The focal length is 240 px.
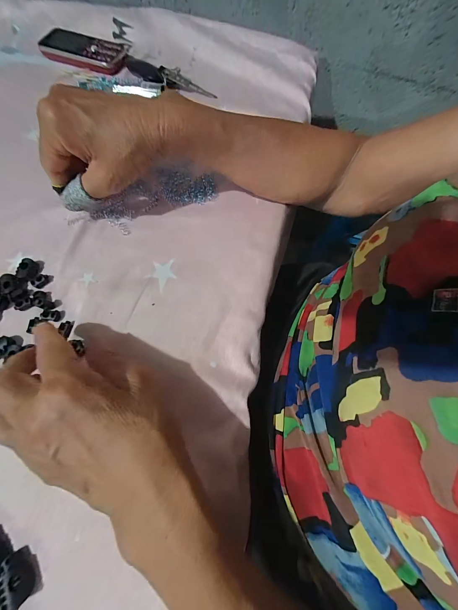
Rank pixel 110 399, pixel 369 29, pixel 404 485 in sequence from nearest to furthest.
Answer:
pixel 404 485 → pixel 110 399 → pixel 369 29

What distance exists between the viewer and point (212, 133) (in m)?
0.215

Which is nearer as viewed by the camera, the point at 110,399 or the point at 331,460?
the point at 110,399

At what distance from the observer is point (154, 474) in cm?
13.5

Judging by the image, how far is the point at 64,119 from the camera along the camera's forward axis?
18.5 centimetres

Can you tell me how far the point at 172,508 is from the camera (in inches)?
5.15

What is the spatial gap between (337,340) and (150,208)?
9.41 inches

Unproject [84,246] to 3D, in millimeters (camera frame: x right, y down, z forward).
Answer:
(-153, -62, 259)

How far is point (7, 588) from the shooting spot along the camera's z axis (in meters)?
0.159

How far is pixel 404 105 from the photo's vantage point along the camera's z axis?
0.489 metres

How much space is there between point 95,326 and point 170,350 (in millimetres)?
76

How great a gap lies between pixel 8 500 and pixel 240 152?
1.133 ft

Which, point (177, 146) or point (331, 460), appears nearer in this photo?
point (331, 460)

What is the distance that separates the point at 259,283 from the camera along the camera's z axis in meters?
0.243

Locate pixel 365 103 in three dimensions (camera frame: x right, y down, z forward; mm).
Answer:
(283, -417, 505)

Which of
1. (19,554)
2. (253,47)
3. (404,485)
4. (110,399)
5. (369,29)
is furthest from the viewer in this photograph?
(369,29)

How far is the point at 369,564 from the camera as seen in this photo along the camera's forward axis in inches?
5.99

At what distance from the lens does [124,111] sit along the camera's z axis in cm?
19.5

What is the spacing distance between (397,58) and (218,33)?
0.331 meters

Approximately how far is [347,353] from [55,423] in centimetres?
18.0

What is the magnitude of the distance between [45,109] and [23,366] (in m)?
0.191

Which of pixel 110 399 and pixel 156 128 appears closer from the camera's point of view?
pixel 110 399

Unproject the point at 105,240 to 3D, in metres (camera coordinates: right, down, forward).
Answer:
(-0.133, -0.070, 0.264)
